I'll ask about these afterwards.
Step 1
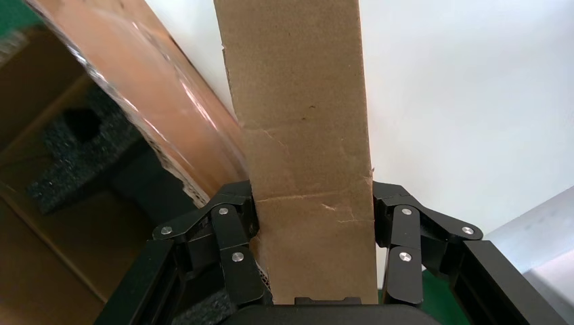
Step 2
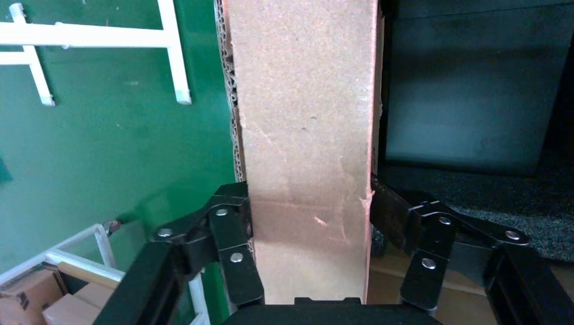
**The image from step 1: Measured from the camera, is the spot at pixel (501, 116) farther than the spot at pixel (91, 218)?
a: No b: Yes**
a

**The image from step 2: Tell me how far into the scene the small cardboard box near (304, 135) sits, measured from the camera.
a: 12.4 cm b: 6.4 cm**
a

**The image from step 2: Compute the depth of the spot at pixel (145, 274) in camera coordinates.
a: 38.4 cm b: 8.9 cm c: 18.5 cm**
b

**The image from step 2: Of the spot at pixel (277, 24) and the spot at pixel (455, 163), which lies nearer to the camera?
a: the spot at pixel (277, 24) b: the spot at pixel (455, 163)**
a

